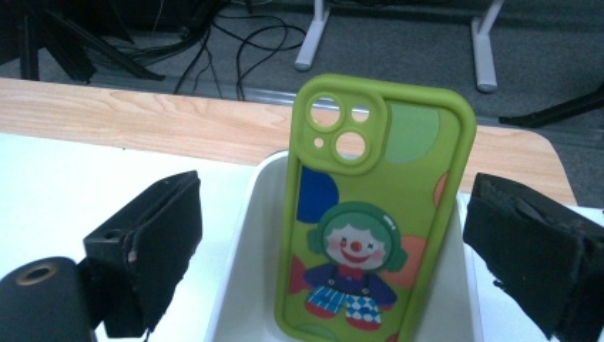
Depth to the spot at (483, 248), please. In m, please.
about 0.085 metres
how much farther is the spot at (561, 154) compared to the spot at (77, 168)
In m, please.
about 0.776 metres
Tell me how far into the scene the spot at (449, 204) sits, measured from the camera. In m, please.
about 0.136 metres
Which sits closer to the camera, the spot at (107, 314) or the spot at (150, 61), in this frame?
the spot at (107, 314)
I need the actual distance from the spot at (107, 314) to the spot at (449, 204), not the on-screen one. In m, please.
about 0.129 metres
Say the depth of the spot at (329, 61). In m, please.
about 1.382 metres
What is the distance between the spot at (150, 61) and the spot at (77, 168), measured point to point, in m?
about 1.324 metres
